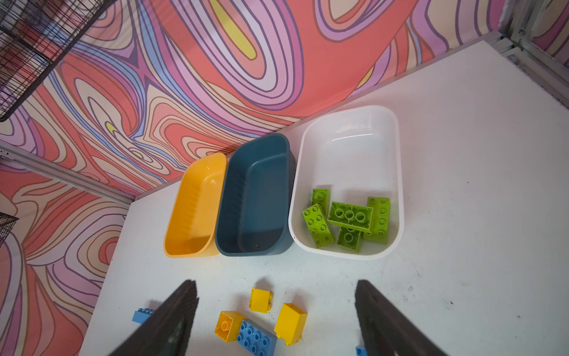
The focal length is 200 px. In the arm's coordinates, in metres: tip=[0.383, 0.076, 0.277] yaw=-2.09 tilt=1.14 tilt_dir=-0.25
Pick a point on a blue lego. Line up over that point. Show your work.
Blue lego: pixel (255, 339)
Spot straight below the gripper: (362, 310)
Offset right in the image: about -0.168 m
Offset up in the image: about -0.033 m
Image right, in the arm's axes = (cos(yaw), sin(yaw)) = (cos(-2.09), sin(-2.09)) = (-0.496, -0.868)
Image up, in the arm's axes = (-sin(yaw), cos(yaw)) = (0.868, -0.496)
Move = offset right * image right + offset up * image up = -0.168 * (-0.496, -0.868) + (-0.033) * (0.868, -0.496) = (0.055, 0.162) m
Goal = tip + move = (0.383, 0.076) + (0.055, 0.162) = (0.438, 0.238) m
Length of the move = sqrt(0.055^2 + 0.162^2) = 0.171 m
Lined up before moving (within 0.02 m)? 0.171 >= 0.02, so no
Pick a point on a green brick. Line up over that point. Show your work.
Green brick: pixel (321, 234)
Spot straight below the gripper: (362, 310)
Offset right in the image: about -0.037 m
Offset up in the image: about 0.101 m
Image right, in the arm's axes = (cos(yaw), sin(yaw)) = (cos(-2.09), sin(-2.09)) = (-0.496, -0.868)
Image up, in the arm's axes = (-sin(yaw), cos(yaw)) = (0.868, -0.496)
Move = offset right * image right + offset up * image up = -0.037 * (-0.496, -0.868) + 0.101 * (0.868, -0.496) = (0.106, -0.018) m
Goal = tip + move = (0.383, 0.076) + (0.106, -0.018) = (0.489, 0.058) m
Length of the move = sqrt(0.106^2 + (-0.018)^2) = 0.108 m
Lined up before moving (within 0.02 m)? 0.108 >= 0.02, so no
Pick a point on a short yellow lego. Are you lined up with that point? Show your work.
Short yellow lego: pixel (289, 327)
Spot straight below the gripper: (362, 310)
Offset right in the image: about -0.103 m
Offset up in the image: about -0.017 m
Image right, in the arm's axes = (cos(yaw), sin(yaw)) = (cos(-2.09), sin(-2.09)) = (-0.496, -0.868)
Image up, in the arm's axes = (-sin(yaw), cos(yaw)) = (0.868, -0.496)
Move = offset right * image right + offset up * image up = -0.103 * (-0.496, -0.868) + (-0.017) * (0.868, -0.496) = (0.036, 0.098) m
Goal = tip + move = (0.383, 0.076) + (0.036, 0.098) = (0.419, 0.174) m
Length of the move = sqrt(0.036^2 + 0.098^2) = 0.104 m
Lined up (within 0.02 m)? 0.104 >= 0.02, so no
